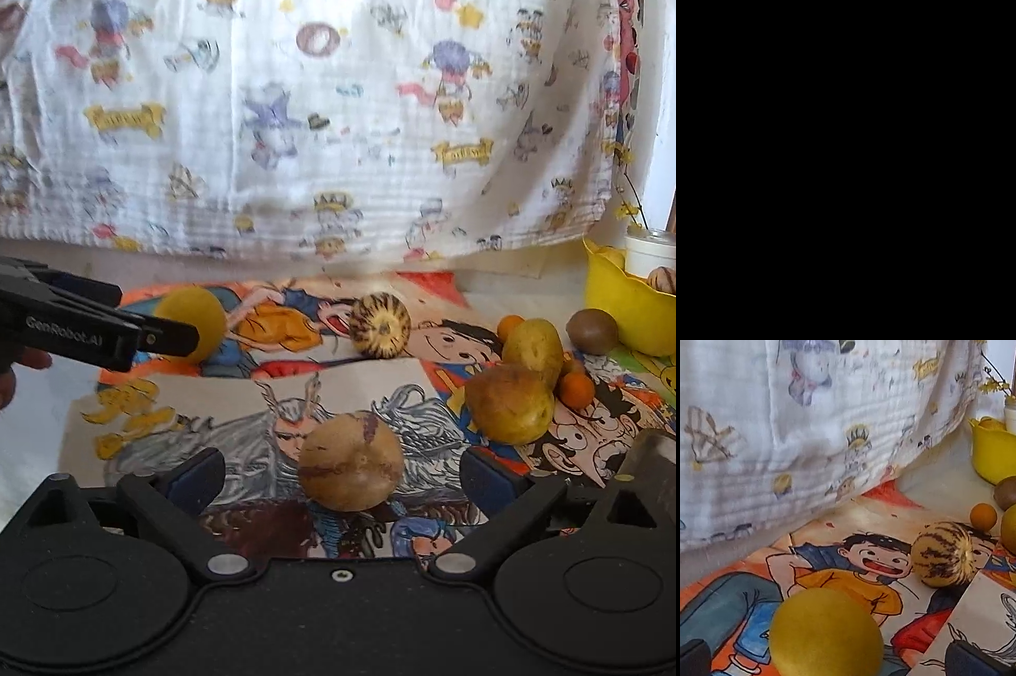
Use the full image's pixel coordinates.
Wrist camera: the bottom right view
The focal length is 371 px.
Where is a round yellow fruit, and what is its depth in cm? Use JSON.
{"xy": [825, 643], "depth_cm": 16.3}
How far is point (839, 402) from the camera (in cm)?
24.1
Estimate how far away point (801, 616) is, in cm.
17.0
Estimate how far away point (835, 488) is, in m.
0.28
